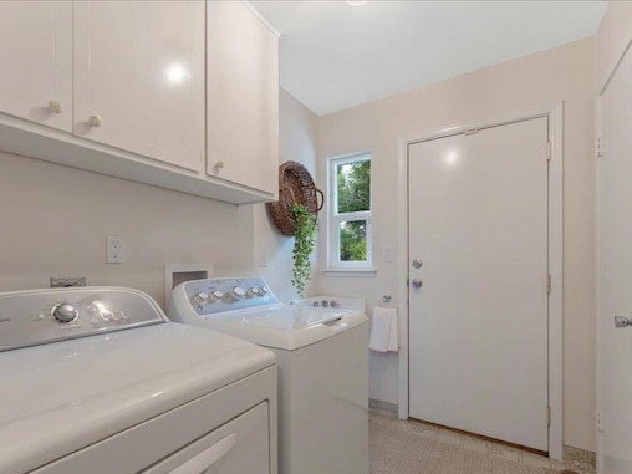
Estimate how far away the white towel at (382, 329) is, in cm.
239.1
